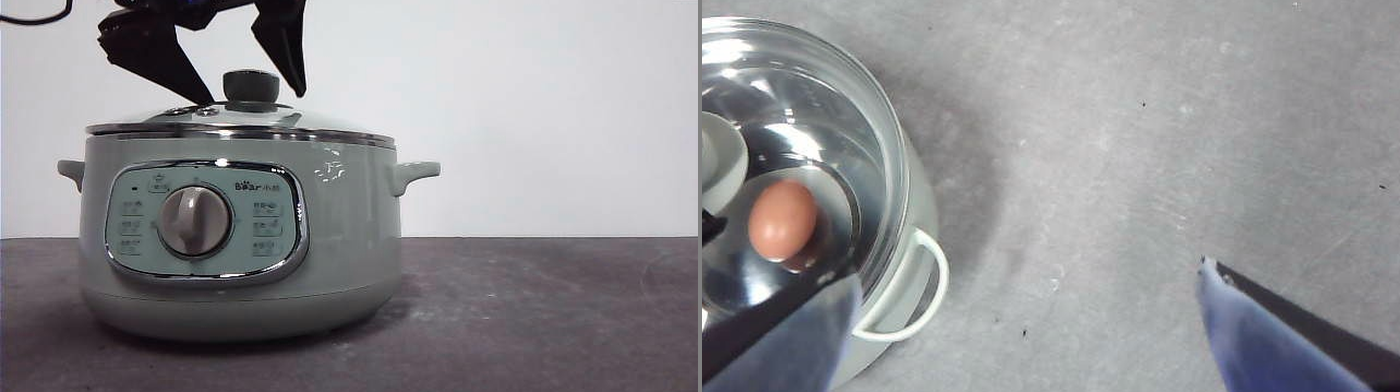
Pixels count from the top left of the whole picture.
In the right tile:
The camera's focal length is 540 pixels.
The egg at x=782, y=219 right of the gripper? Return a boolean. false
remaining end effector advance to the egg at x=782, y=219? about 0.228 m
